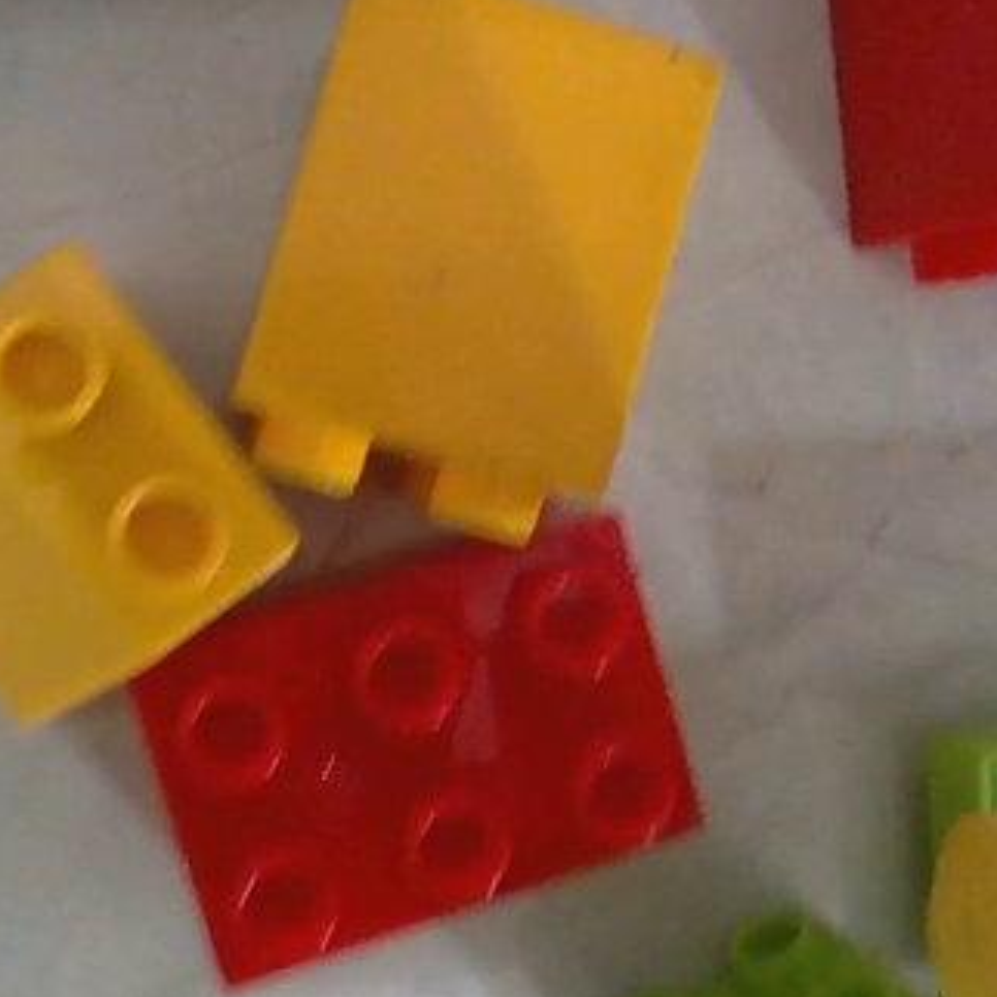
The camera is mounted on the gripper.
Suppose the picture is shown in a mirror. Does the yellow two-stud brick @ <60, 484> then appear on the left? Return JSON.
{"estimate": "no"}
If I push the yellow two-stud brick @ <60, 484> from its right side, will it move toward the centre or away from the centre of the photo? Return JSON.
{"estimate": "away from the centre"}
